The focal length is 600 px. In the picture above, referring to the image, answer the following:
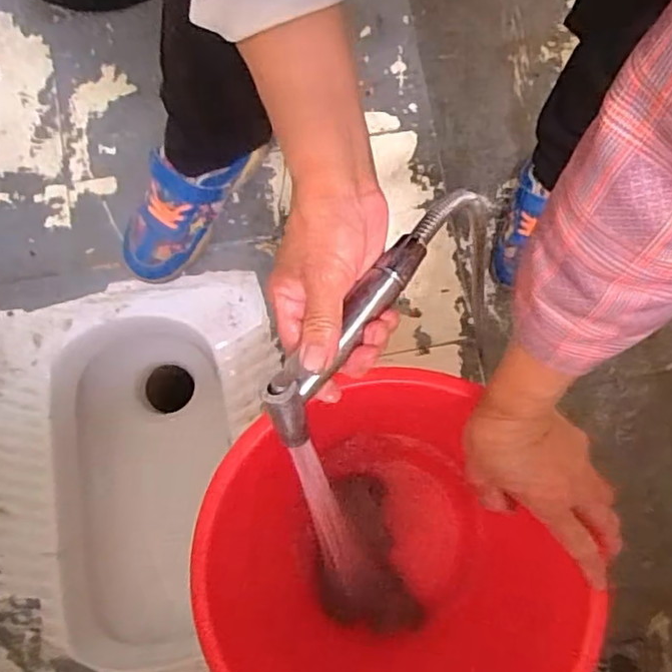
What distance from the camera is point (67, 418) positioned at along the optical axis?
0.778 meters

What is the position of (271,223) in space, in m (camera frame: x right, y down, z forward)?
(-0.084, -0.147, 0.789)

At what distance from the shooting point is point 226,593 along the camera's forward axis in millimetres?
466

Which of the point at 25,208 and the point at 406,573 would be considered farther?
the point at 25,208

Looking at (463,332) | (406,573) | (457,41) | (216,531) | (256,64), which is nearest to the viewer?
(256,64)

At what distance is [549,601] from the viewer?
484 millimetres

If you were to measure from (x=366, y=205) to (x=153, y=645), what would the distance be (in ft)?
2.080

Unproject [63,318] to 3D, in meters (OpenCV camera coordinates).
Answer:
(-0.351, -0.022, 0.775)

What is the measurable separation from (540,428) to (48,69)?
789mm

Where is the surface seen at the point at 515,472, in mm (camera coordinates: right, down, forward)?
(124, 94, 413)

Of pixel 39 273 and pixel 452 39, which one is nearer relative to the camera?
pixel 39 273

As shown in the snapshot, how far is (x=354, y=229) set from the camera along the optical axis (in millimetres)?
329

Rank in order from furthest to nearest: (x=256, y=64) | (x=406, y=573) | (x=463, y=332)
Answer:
(x=463, y=332)
(x=406, y=573)
(x=256, y=64)

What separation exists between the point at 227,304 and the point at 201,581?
39.8cm

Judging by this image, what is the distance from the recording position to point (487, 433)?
16.39 inches

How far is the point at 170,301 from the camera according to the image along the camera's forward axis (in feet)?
2.575

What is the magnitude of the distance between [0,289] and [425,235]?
2.046 ft

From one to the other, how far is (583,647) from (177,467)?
0.605 m

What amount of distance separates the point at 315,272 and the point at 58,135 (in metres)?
0.638

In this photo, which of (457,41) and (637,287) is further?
(457,41)

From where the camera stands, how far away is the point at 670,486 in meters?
0.916

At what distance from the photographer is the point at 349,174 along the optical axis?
13.20 inches

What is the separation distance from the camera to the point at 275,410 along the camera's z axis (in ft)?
1.101
